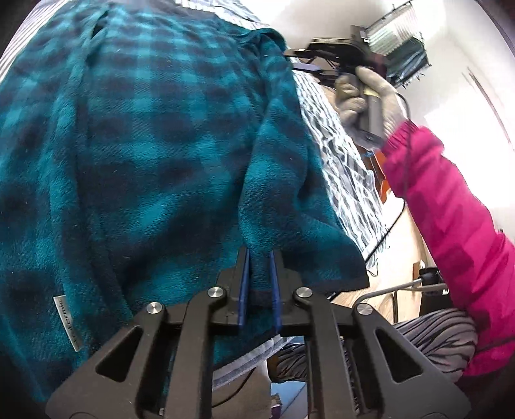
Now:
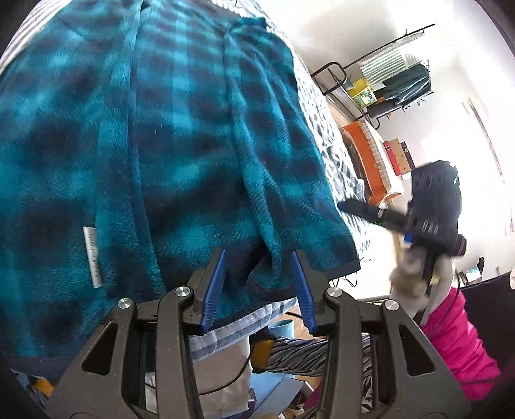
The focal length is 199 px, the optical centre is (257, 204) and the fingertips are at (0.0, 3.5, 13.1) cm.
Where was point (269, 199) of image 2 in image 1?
[255, 225]
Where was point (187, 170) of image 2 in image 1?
[153, 210]
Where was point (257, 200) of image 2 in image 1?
[239, 226]
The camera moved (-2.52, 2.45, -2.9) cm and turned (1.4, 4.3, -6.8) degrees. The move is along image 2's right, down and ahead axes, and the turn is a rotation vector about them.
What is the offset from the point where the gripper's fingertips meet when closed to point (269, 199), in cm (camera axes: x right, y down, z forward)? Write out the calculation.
In image 1: (255, 225)
Lens distortion: small
Without the rotation = (255, 225) rotated by (-1.4, -4.3, 6.8) degrees = (237, 229)
Parallax in x = 237 − 269 = -32 px
Pixels from centre = 237 − 257 = -20 px
Depth = (focal length × move right − pixels from centre × move ahead) ÷ parallax = (199 × (-2.52) − (-20) × (-2.9)) ÷ (-32) = (-501.48 − 58) ÷ (-32) = -559.48 ÷ (-32) = 17.5 cm
Right of the camera = (x − centre x) × depth ÷ focal length = (269 − 257) × 17.5 ÷ 199 = 1.1 cm
Down from the camera = (y − centre y) × depth ÷ focal length = (199 − 204) × 17.5 ÷ 199 = -0.4 cm
From the fingertips = (right, down, depth) − fingertips = (1.1, -0.4, 17.5) − (0.0, 3.5, 13.1) = (1.1, -3.9, 4.4) cm
Would closing now pinch that exact spot? no
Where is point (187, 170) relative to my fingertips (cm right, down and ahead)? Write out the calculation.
In image 1: (153, 210)
Lens distortion: too large to triangulate
Depth ≈ 14.5 cm
Right of the camera ≈ -5.3 cm
Down from the camera ≈ -2.6 cm
From the fingertips = (right, down, depth) − fingertips = (-5.3, -2.6, 14.5) − (0.0, 3.5, 13.1) = (-5.3, -6.1, 1.4) cm
Would closing now pinch that exact spot? no
